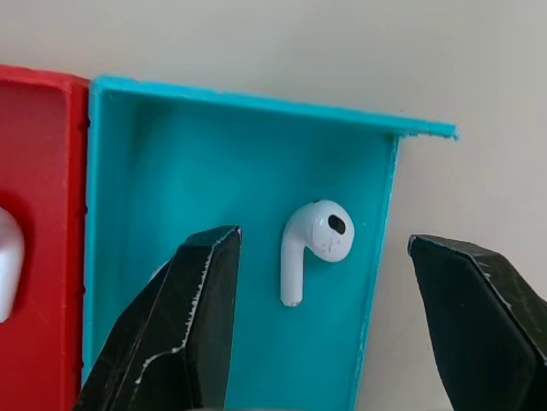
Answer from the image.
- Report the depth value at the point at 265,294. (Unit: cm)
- I'd say 11.8 cm.
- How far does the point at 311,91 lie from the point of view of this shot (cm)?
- 11.2 cm.
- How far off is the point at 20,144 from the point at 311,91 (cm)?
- Looks like 6.9 cm.
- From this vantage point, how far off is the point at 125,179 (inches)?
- The depth is 4.0 in.
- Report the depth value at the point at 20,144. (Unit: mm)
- 101 mm or so.
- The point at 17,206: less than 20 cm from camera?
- yes
